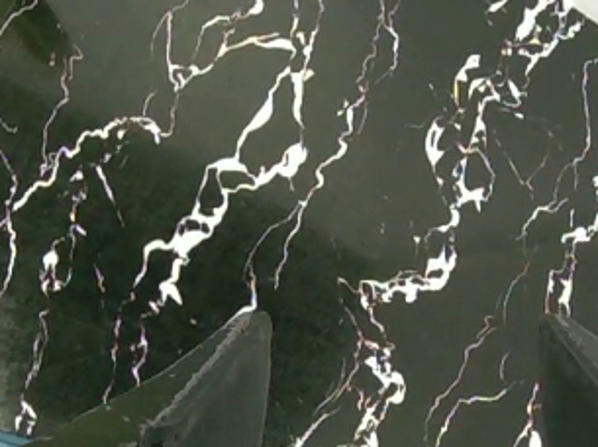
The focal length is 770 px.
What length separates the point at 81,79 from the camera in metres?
0.40

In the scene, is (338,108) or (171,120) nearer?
(171,120)

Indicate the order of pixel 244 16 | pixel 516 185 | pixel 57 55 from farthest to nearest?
pixel 516 185, pixel 244 16, pixel 57 55

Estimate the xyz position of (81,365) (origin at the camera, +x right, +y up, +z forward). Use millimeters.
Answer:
(-102, -67, 381)

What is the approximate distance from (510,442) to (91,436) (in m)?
0.40

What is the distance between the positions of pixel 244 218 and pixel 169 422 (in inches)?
12.53

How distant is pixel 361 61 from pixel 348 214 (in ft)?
0.29

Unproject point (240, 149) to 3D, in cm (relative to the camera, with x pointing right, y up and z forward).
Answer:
(-3.0, 3.9, 41.6)

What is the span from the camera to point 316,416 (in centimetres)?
41.2

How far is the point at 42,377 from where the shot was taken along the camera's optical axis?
0.38 meters

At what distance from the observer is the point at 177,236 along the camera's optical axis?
0.40 m

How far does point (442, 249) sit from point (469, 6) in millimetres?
154

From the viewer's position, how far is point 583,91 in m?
0.49

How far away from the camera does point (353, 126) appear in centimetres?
43.7

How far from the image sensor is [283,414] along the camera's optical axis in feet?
1.33

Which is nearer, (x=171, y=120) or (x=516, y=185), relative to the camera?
(x=171, y=120)

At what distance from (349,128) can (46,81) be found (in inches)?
6.20

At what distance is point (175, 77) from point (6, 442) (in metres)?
0.19

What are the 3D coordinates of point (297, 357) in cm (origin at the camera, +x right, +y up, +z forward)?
(0.0, -7.1, 41.2)

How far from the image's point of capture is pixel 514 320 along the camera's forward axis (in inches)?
17.95

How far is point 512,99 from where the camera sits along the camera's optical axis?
1.551 ft

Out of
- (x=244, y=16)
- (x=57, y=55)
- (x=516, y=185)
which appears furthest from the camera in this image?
(x=516, y=185)

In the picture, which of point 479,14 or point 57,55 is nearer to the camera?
point 57,55
